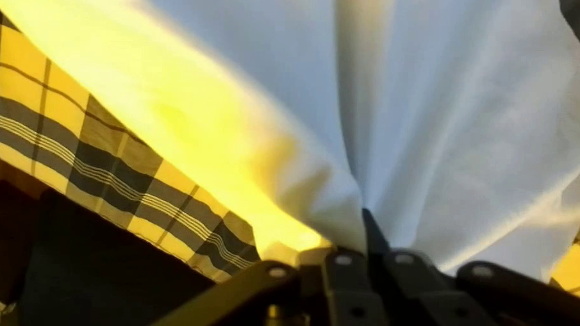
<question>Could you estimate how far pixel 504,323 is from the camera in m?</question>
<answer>Looks like 0.11 m.</answer>
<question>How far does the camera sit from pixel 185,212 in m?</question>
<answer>About 0.93 m.</answer>
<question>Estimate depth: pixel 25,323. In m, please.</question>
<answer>Approximately 1.99 m.</answer>
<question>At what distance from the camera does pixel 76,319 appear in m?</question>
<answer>1.79 m or so.</answer>
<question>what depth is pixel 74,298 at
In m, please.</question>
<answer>Somewhere near 1.67 m.</answer>
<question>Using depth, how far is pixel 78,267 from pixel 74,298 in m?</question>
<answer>Somewhere around 0.18 m.</answer>
